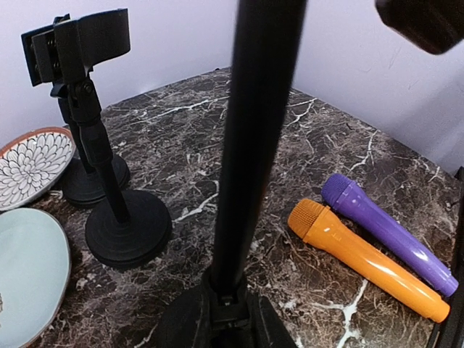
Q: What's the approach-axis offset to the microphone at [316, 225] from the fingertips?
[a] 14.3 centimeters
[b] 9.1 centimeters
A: [a] 14.3 centimeters
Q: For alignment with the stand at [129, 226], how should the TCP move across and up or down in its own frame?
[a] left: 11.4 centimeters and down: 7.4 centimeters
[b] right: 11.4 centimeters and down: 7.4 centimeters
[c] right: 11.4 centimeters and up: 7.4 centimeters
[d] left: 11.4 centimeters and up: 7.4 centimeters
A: [a] left: 11.4 centimeters and down: 7.4 centimeters
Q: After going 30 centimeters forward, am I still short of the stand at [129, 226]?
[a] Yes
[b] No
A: [b] No
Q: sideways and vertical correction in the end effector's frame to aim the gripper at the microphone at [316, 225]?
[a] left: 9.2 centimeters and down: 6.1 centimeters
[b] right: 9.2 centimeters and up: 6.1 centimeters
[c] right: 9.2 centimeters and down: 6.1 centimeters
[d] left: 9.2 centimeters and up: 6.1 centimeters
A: [c] right: 9.2 centimeters and down: 6.1 centimeters
